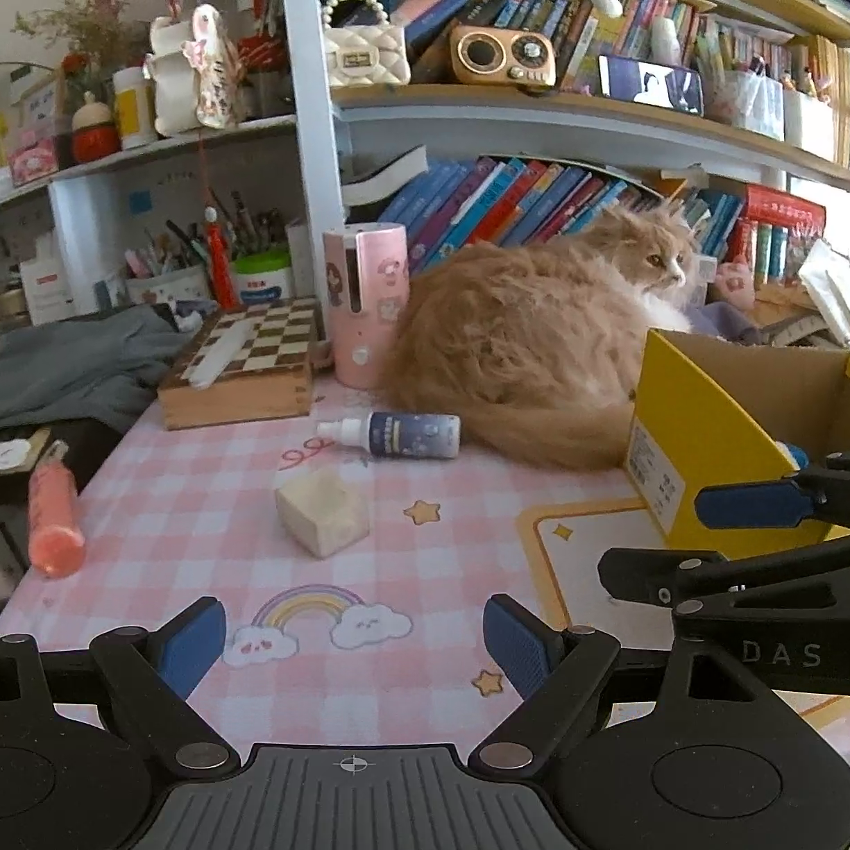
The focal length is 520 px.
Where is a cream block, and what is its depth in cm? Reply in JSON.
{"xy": [323, 512], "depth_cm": 31.7}
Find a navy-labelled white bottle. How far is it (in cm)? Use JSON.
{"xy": [395, 433], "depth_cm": 39.7}
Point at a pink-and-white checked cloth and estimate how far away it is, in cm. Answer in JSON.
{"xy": [188, 500], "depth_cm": 38.8}
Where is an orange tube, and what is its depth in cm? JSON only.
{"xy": [55, 517], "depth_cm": 31.8}
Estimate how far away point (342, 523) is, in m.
0.32
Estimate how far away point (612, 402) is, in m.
0.39
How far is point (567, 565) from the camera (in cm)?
30.0
